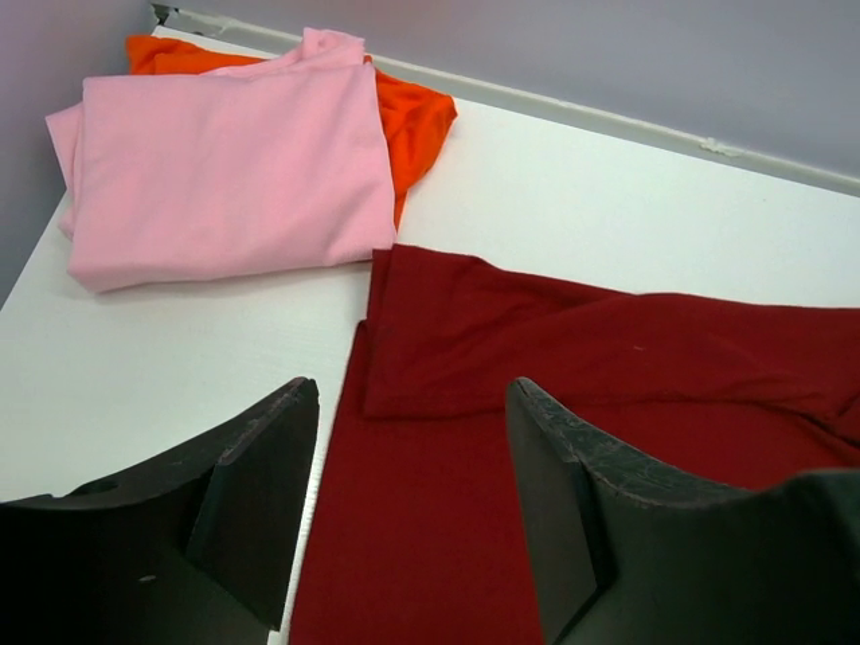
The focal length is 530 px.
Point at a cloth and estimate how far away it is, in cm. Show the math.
Pixel: (234, 171)
Endpoints: (72, 184), (383, 138)
Size in the image = sqrt((383 - 72)^2 + (184 - 138)^2) = 314 px
Real size: about 23.3 cm
Depth = focal length * real size / size in the image = 530 * 23.3 / 314 = 39.3 cm
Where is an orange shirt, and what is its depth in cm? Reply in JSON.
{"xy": [419, 114], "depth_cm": 48.1}
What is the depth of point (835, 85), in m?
0.507
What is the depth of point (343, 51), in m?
0.445
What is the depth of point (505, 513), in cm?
38.3
